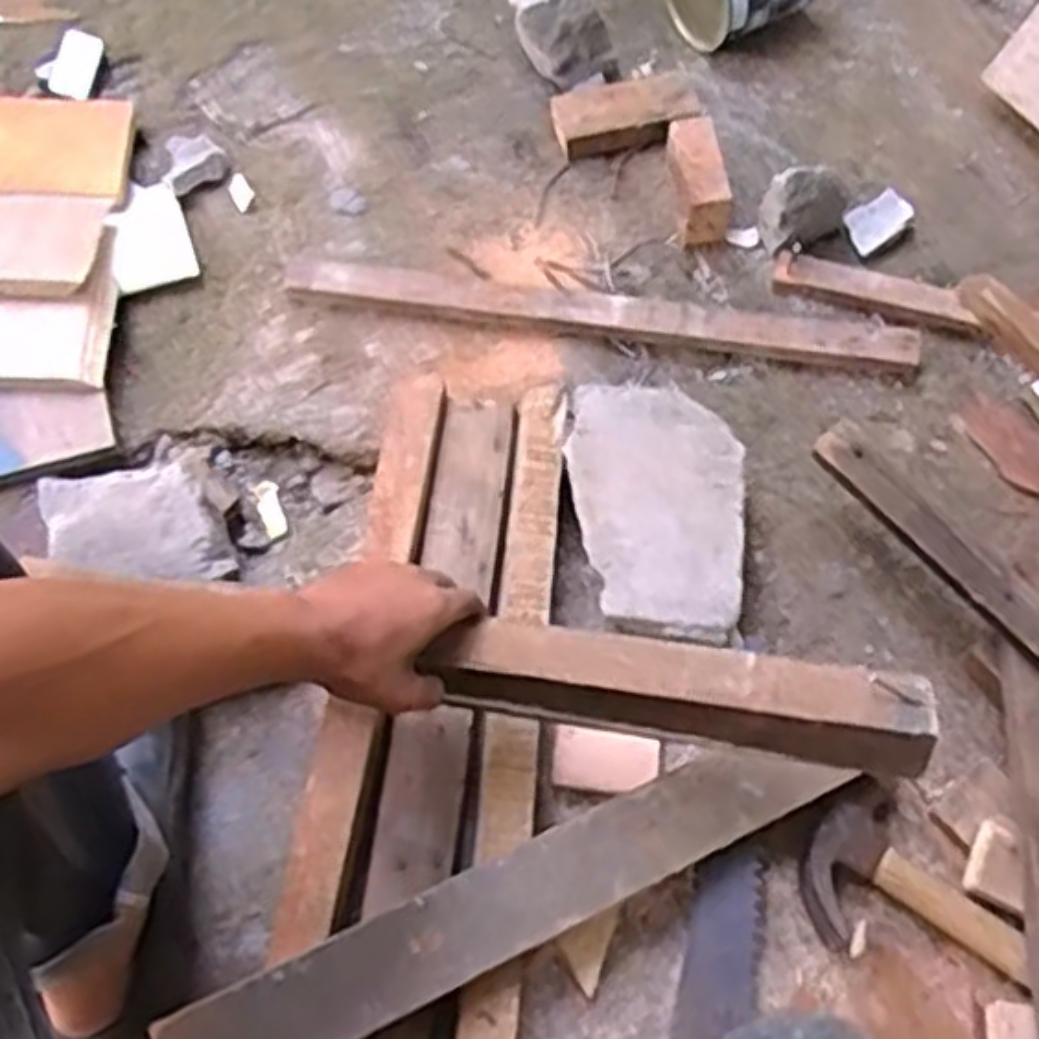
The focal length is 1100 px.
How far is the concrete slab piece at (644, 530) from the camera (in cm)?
83.1
